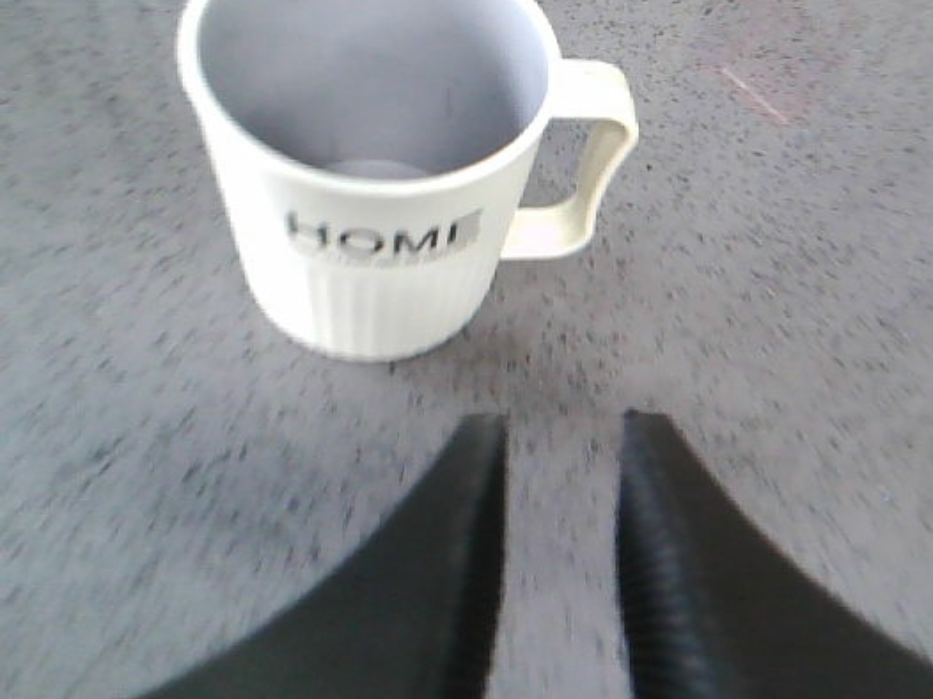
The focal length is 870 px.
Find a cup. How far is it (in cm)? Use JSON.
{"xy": [376, 78], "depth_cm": 26.1}
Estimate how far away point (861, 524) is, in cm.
27.2
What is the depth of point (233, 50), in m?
0.214
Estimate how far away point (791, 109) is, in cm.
35.8
